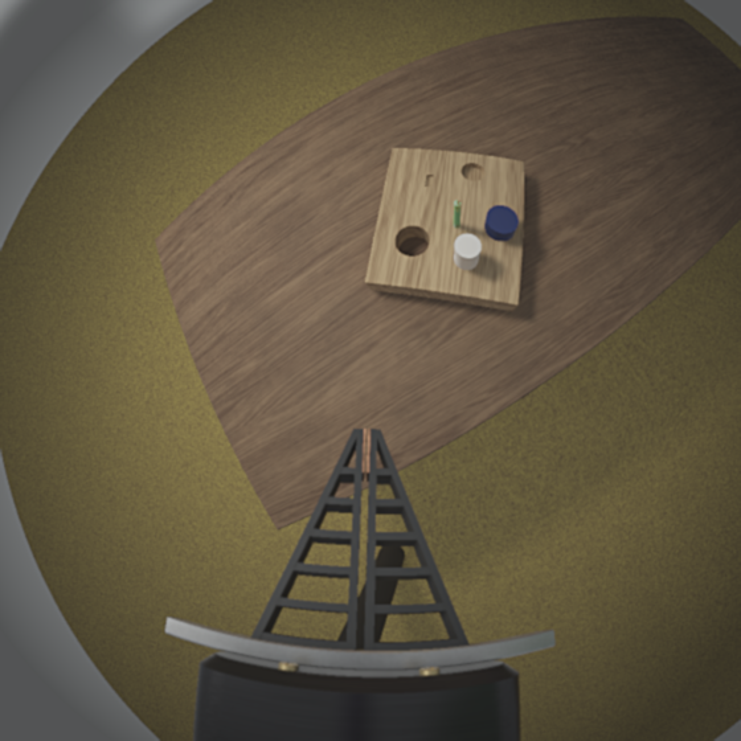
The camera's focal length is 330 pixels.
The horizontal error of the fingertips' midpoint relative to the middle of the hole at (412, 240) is 7.5 inches.
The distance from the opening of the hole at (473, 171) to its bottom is 0.4 inches.
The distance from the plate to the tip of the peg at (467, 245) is 1.5 inches.
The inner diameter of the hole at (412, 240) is 1.7 inches.
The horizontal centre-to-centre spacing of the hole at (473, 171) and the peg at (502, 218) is 3.5 inches.
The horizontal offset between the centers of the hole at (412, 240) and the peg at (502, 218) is 4.2 inches.
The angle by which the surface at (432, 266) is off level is 0°.
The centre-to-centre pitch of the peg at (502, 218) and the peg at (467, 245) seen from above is 2.4 inches.
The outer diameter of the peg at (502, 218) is 1.5 inches.
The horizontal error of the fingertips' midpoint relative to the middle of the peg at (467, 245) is 6.9 inches.
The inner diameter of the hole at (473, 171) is 1.2 inches.
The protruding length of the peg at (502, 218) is 0.9 inches.
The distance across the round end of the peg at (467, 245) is 1.1 inches.
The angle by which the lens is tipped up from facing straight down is 13°.
